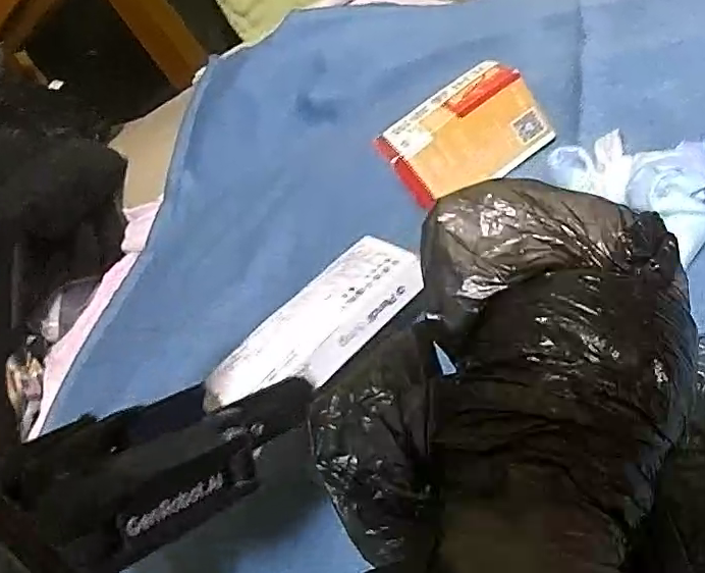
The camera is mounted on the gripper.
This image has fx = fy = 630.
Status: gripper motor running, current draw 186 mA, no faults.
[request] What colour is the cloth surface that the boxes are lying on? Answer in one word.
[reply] Blue
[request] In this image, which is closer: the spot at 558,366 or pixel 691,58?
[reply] spot at 558,366
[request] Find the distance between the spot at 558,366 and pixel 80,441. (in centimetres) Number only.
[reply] 20.1
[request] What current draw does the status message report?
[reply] The reported current draw is 186 mA.
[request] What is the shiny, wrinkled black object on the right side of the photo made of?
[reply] Black plastic bag material
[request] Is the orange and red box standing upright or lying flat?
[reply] Lying flat
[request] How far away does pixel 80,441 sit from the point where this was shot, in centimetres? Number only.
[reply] 23.0
